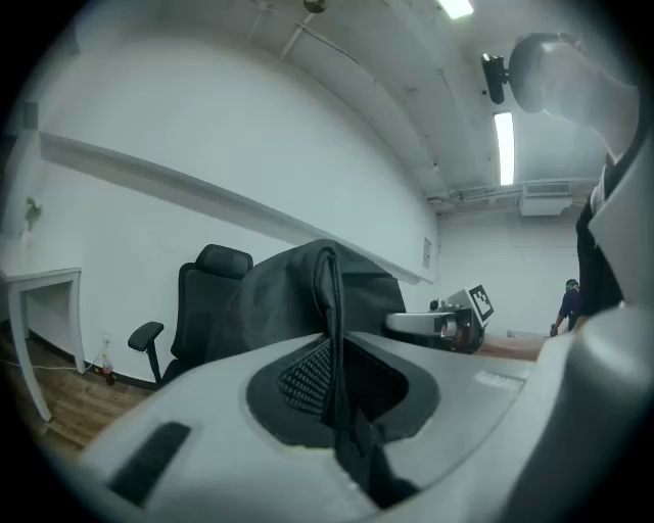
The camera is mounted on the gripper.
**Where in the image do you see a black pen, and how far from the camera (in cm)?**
no black pen in this image

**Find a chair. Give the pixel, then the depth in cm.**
(209, 296), 81 cm

